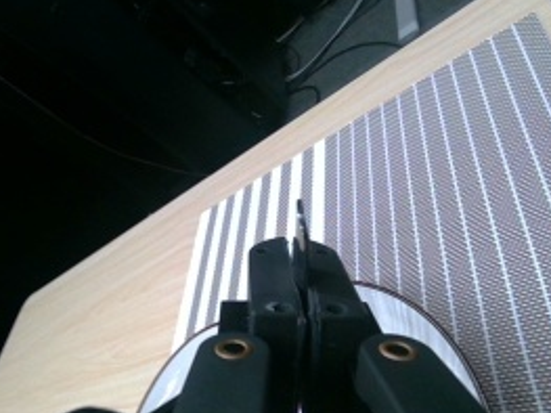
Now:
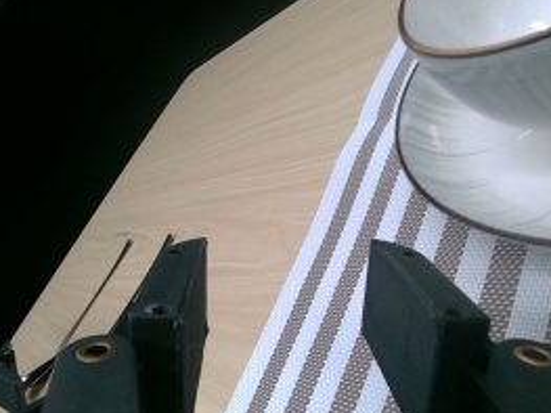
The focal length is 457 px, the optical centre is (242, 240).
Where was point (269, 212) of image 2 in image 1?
out of view
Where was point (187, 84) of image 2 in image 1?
[24, 315]
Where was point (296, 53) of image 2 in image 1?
[106, 322]
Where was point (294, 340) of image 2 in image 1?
out of view
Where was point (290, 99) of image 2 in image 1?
[104, 386]
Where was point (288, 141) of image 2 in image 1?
out of view
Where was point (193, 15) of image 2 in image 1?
[30, 200]
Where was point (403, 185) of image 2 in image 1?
out of view
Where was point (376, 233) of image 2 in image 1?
out of view
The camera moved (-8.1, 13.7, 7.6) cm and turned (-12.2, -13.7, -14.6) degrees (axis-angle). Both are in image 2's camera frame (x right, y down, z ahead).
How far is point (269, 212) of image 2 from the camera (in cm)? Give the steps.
Match in image 1: out of view, so can't triangulate
Estimated depth ≈ 29.9 cm
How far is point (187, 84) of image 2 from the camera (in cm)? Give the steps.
Match in image 1: (24, 315)
Lens distortion: small
Corrected for the turn = (24, 315) rotated by (12.2, 13.7, 14.6) degrees = (147, 176)
Disparity in y = 176 - 84 = 92 px
Pixels from centre = 176 - 240 = -64 px
Depth = (focal length · move down - pixels from centre · move ahead) / disparity = (457 · 13.7 - (-64) · 7.6) / 92 = (6260.9 - (-486.4)) / 92 = 6747.3 / 92 = 73.3 cm
